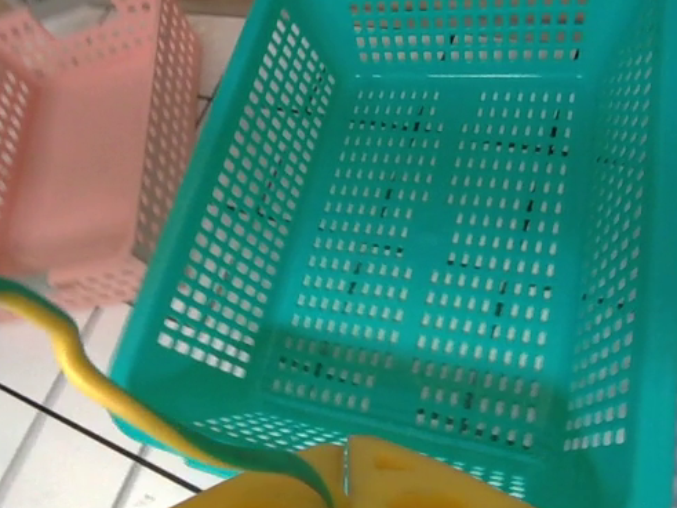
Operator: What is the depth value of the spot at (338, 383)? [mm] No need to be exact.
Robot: 354 mm
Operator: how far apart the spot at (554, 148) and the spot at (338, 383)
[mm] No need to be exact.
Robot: 220 mm
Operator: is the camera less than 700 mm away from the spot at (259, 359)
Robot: yes
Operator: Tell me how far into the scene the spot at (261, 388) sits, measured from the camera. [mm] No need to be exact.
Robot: 366 mm
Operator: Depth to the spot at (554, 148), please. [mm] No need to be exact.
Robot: 383 mm
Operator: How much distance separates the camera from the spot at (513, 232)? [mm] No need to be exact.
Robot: 365 mm
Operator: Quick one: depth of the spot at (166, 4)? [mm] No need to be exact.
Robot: 463 mm
